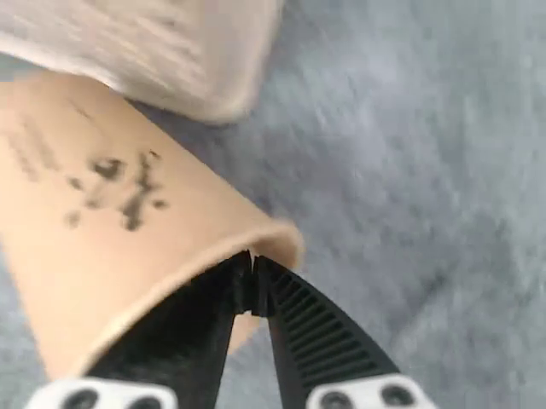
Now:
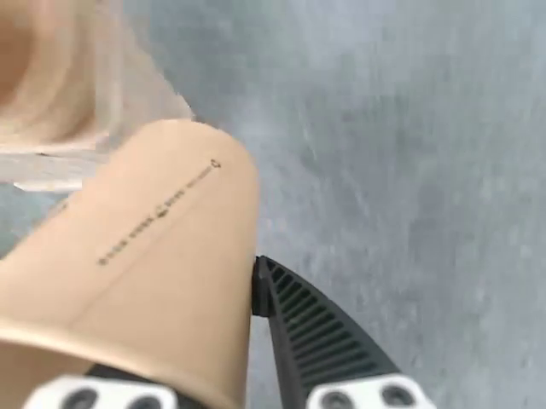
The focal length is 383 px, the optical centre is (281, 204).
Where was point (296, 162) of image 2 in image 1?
[430, 151]
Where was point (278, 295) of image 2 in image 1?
on the gripper
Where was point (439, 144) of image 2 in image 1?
out of view
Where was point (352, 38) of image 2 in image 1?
out of view
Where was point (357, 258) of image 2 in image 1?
[471, 348]
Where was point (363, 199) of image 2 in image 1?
[515, 254]
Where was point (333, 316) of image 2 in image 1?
on the gripper
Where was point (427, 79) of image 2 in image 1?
out of view
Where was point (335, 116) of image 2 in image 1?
[523, 97]
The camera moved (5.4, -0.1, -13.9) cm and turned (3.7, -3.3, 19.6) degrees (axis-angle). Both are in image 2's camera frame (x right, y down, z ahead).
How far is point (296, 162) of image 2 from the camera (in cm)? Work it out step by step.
Match in image 1: (430, 151)
Lens distortion: small
Corrected for the turn = (430, 151) rotated by (-3.7, 3.3, -19.6) degrees = (431, 124)
Parallax in x = 431 - 296 = 135 px
Pixels from centre = 431 - 281 = 150 px
Depth = (focal length × move right - pixels from centre × move ahead) / parallax = (383 × 5.4 - 150 × (-13.9)) / 135 = (2068.2 - (-2085)) / 135 = 4153.2 / 135 = 30.8 cm
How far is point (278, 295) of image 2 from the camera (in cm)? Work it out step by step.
Match in image 1: it moves with the camera, so can't triangulate
Depth by eye ≈ 11.2 cm
